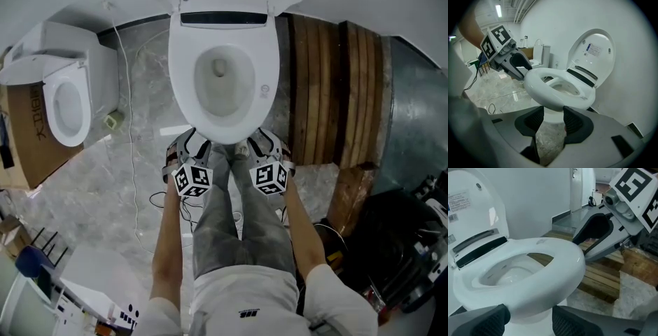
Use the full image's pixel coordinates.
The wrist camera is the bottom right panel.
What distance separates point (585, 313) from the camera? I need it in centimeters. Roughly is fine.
I'd say 7 cm.
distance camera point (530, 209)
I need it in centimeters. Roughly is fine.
Depth: 89 cm.
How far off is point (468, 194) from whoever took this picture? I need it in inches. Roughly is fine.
That's 12 in.
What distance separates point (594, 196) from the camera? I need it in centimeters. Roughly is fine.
436 cm.
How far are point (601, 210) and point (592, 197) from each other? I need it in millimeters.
Estimated: 5164 mm.
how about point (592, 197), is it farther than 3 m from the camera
yes
